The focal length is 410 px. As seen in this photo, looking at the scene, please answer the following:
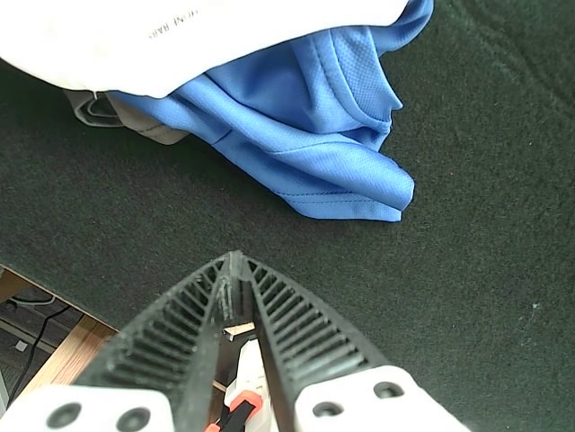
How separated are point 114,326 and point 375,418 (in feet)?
0.90

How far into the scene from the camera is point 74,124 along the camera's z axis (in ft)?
0.88

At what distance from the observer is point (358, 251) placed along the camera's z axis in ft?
0.96

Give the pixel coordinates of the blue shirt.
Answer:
(305,125)

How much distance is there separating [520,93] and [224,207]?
20.8 cm

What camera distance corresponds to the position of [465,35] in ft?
0.85

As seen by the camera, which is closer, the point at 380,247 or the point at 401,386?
the point at 401,386

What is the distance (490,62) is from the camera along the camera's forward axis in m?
0.26

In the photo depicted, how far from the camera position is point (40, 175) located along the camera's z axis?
27.7 cm

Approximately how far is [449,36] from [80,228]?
0.904 feet

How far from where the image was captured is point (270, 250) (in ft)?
0.94

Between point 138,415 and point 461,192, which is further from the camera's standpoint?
point 461,192

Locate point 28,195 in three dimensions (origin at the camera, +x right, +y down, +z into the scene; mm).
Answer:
(-170, -10, 280)

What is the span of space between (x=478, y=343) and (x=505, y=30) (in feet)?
0.72

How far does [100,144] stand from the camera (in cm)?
26.9

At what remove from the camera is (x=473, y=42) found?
0.26 m

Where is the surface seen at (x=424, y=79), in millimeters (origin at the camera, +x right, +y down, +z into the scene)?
(96, -85, 267)
